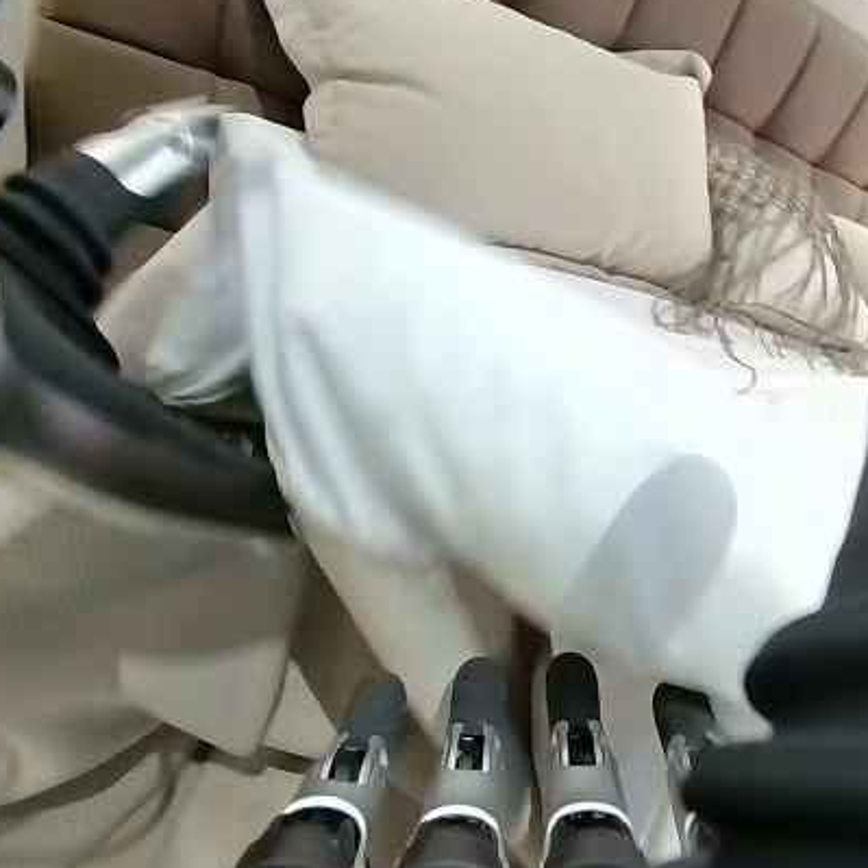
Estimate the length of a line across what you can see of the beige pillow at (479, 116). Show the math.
Actual size ≈ 52.9 cm
Endpoints: (334, 60), (703, 202)
Size in pixels = √((703 - 334)² + (202 - 60)²) = 395 px
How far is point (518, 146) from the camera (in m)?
0.806
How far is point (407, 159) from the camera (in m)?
0.747
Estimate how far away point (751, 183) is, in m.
1.075
